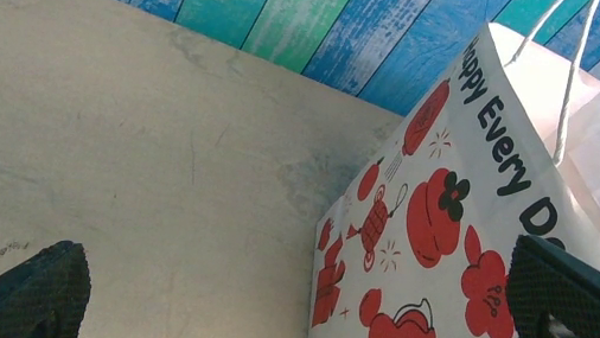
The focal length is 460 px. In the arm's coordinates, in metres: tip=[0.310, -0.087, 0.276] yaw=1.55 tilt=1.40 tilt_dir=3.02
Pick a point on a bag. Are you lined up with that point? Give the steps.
Bag: pixel (415, 244)
Spot straight below the gripper: below the picture
Gap right in the picture: about 0.135 m
Gap up in the picture: about 0.109 m
Picture right, in the arm's axes = (cos(yaw), sin(yaw)) = (cos(1.55), sin(1.55)) = (0.021, 1.000)
Picture up, in the arm's axes = (-sin(yaw), cos(yaw)) = (-1.000, 0.021)
Move = gap right * picture right + gap up * picture up = 0.135 * (0.021, 1.000) + 0.109 * (-1.000, 0.021) = (-0.106, 0.137) m
New position = tip + move = (0.310, -0.087) + (-0.106, 0.137) = (0.204, 0.050) m
Distance to move = sqrt((-0.106)^2 + 0.137^2) = 0.173 m
Lined up (within 0.02 m)? 0.173 >= 0.02, so no
